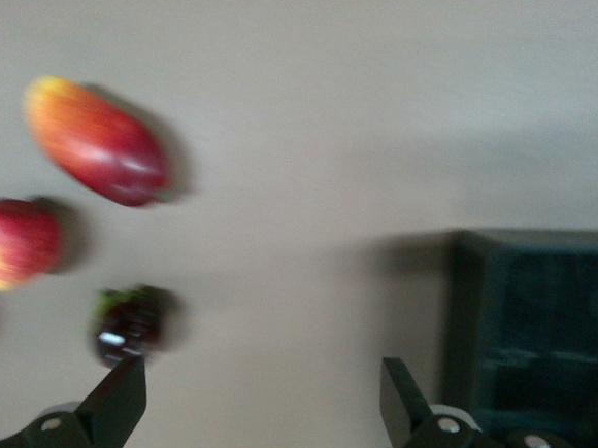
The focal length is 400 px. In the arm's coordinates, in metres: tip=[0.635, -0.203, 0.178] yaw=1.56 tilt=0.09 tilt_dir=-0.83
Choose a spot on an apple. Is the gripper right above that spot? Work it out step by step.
Apple: pixel (0, 243)
Spot straight below the gripper: (289, 269)
Offset right in the picture ≈ -0.206 m
Offset up in the picture ≈ 0.035 m
Picture right, in the arm's axes = (cos(yaw), sin(yaw)) = (cos(1.56), sin(1.56)) = (0.011, 1.000)
Picture up, in the arm's axes = (-sin(yaw), cos(yaw)) = (-1.000, 0.011)
Move = offset right × picture right + offset up × picture up = -0.206 × (0.011, 1.000) + 0.035 × (-1.000, 0.011) = (-0.037, -0.206) m
Goal = tip + move = (0.635, -0.203) + (-0.037, -0.206) = (0.598, -0.409) m
Distance to move = √((-0.037)² + (-0.206)²) = 0.209 m
Lined up (within 0.02 m)? 0.209 ≥ 0.02, so no
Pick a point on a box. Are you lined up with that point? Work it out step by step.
Box: pixel (531, 316)
Spot straight below the gripper: (289, 269)
Offset right in the picture ≈ 0.204 m
Offset up in the picture ≈ -0.041 m
Picture right, in the arm's axes = (cos(yaw), sin(yaw)) = (cos(1.56), sin(1.56)) = (0.011, 1.000)
Picture up, in the arm's axes = (-sin(yaw), cos(yaw)) = (-1.000, 0.011)
Move = offset right × picture right + offset up × picture up = 0.204 × (0.011, 1.000) + (-0.041) × (-1.000, 0.011) = (0.043, 0.204) m
Goal = tip + move = (0.635, -0.203) + (0.043, 0.204) = (0.678, 0.001) m
Distance to move = √(0.043² + 0.204²) = 0.208 m
Lined up (within 0.02 m)? 0.208 ≥ 0.02, so no
